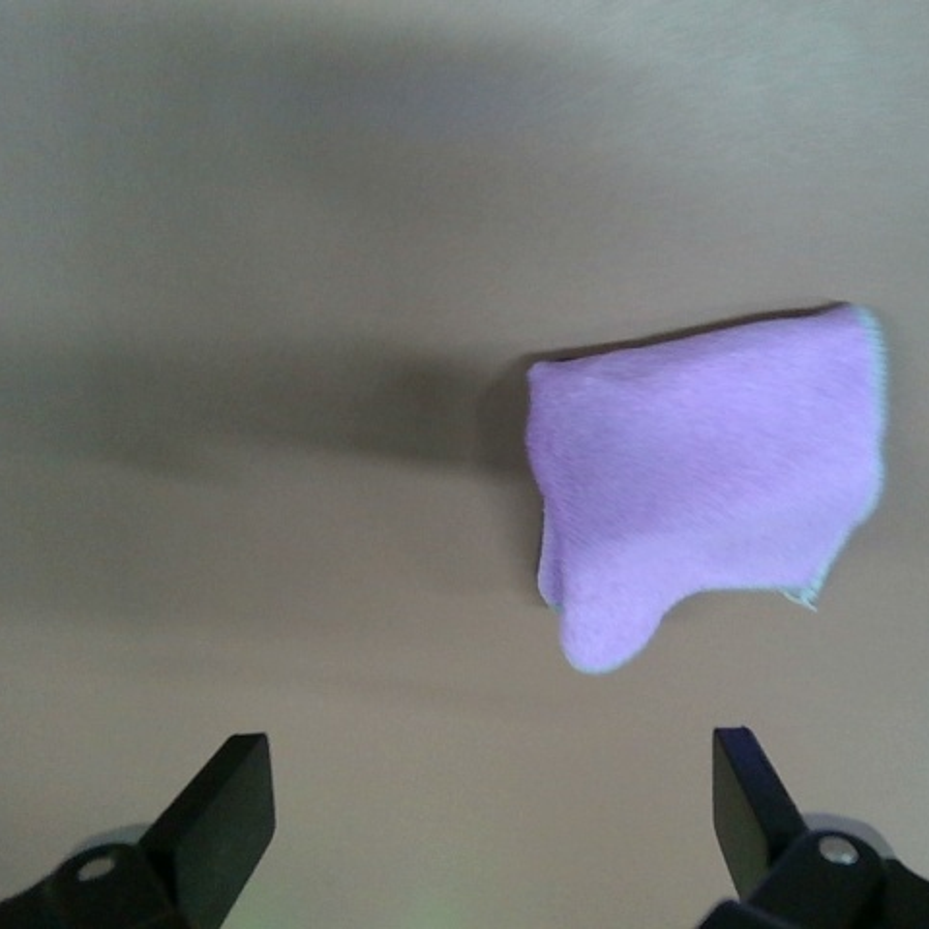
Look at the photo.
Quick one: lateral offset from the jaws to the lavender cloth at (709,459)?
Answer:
It's 65 millimeters to the right.
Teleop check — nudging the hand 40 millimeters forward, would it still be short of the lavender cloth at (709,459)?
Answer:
yes
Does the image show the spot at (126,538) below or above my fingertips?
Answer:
The spot at (126,538) appears above the fingertips in the image.
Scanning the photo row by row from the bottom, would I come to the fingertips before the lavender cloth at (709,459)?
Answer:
Yes.
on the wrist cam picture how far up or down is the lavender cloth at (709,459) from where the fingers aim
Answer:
Just 53 millimeters up.
